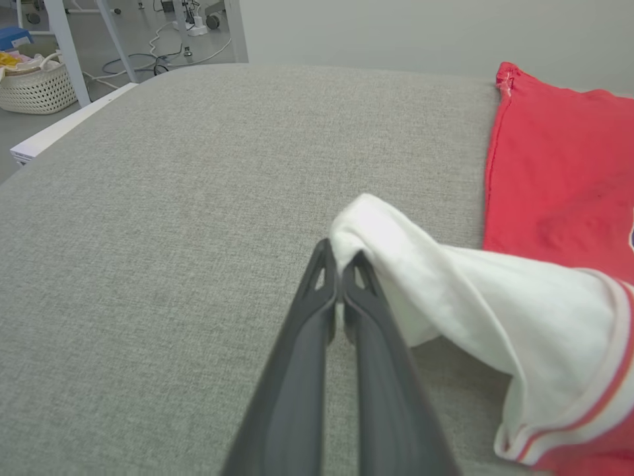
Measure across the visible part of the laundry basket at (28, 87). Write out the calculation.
Actual span ≈ 13.8 cm
Edges: (26, 70), (32, 114)
Span in pixels = √((32 − 26)² + (114 − 70)²) = 44 px
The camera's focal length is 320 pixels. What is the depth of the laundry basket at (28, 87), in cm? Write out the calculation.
Distance = focal length × actual span / span in pixels = 320 × 13.8 / 44 = 100.4 cm
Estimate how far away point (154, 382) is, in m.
0.144
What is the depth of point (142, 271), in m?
0.180
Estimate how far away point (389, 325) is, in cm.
7.1
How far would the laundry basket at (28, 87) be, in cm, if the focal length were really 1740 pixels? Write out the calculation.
Distance = focal length × actual span / span in pixels = 1740 × 13.8 / 44 = 545.7 cm
